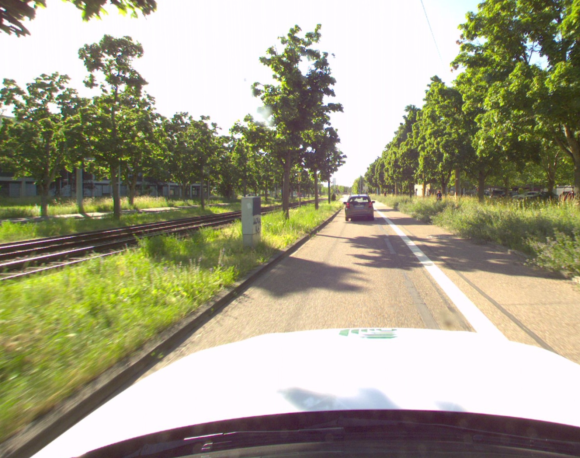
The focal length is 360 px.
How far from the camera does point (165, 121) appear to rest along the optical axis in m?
56.9

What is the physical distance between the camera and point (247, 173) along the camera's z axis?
45460 millimetres

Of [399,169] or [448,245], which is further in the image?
[399,169]

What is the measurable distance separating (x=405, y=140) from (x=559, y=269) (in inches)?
1733

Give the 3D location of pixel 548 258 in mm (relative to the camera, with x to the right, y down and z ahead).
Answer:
(4573, 551, 5659)

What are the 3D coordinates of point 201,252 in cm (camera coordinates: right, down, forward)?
(-210, 54, 972)

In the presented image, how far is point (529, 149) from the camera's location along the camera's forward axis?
23.0 metres

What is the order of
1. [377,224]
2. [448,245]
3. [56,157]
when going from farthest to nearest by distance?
[56,157], [377,224], [448,245]

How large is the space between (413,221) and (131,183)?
128 feet

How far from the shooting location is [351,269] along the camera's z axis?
725 cm

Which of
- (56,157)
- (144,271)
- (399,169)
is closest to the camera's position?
(144,271)

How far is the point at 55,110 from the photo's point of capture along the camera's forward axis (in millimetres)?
33945

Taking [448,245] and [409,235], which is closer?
[448,245]

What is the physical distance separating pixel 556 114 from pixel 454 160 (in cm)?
1443

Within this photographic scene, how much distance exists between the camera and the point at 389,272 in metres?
6.83

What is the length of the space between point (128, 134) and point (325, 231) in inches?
569

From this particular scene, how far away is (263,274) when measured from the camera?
735cm

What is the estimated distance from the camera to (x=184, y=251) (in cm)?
969

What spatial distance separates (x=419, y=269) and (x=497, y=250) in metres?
2.99

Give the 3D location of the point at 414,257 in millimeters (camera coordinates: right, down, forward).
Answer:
(2999, 691, 8259)

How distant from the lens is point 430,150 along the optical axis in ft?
84.8

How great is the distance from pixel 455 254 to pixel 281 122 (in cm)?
965

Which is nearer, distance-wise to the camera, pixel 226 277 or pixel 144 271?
pixel 226 277
